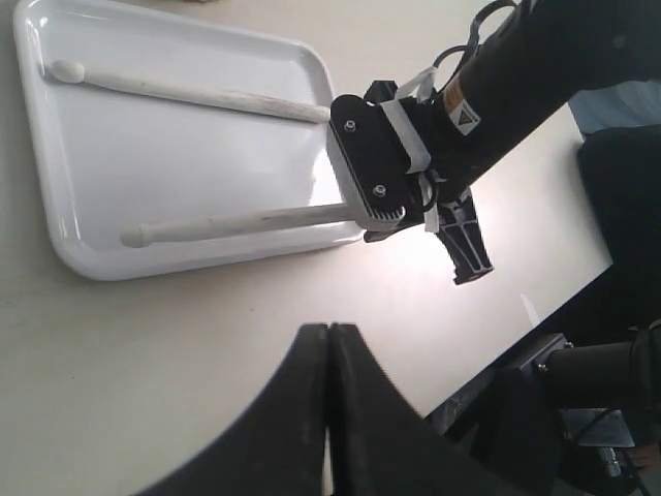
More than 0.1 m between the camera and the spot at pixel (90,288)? yep
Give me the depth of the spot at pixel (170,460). 0.301 m
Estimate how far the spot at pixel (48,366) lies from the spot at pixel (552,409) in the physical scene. 0.463 m
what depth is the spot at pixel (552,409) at 0.520 m
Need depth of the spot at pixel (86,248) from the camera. 0.304 m
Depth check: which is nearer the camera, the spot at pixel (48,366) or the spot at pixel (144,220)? the spot at pixel (48,366)
